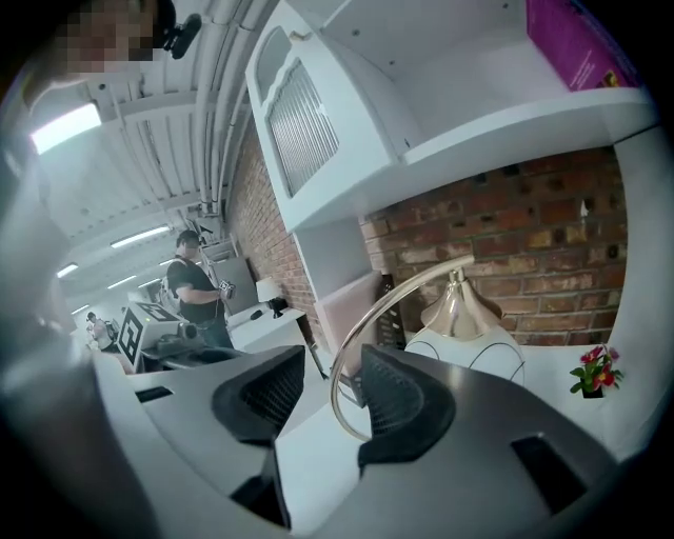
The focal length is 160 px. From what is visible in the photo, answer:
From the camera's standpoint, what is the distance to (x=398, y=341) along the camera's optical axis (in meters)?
0.492

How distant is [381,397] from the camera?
7.7cm

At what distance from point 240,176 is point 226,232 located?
194.2 cm

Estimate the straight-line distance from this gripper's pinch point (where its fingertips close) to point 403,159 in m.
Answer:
0.193

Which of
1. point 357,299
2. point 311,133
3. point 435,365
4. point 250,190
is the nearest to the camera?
point 435,365

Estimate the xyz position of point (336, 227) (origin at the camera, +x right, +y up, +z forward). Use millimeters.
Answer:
(9, 113, 459)

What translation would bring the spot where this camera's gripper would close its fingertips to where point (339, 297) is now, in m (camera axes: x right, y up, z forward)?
(0.021, -0.019, 0.257)

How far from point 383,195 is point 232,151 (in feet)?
6.591

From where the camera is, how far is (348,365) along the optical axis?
1.164ft

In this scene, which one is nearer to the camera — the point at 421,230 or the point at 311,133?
the point at 311,133

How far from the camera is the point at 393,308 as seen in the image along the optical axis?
1.594 ft

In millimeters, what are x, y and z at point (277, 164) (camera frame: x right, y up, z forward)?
(-127, 233, 317)

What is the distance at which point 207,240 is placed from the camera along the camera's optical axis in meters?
2.817

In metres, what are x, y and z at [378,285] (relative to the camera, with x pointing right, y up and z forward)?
(0.133, -0.057, 0.458)

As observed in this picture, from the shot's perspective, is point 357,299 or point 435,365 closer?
point 435,365

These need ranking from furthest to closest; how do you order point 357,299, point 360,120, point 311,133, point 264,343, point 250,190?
point 250,190 > point 264,343 > point 357,299 > point 311,133 > point 360,120

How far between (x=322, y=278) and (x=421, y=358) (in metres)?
0.351

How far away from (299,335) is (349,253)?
1.060 metres

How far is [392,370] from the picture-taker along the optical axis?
0.235 feet

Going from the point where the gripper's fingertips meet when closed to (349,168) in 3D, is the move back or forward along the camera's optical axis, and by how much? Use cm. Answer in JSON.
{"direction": "forward", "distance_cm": 7.8}

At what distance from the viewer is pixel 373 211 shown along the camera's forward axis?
468 millimetres

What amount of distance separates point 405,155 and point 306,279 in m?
1.000

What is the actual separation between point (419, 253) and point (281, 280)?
1282mm

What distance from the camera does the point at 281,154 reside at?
0.304m

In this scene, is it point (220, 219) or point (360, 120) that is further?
point (220, 219)

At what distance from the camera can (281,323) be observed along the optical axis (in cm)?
121.7

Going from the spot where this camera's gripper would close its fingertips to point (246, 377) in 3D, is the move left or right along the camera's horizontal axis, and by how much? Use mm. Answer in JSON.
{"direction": "left", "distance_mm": 27}
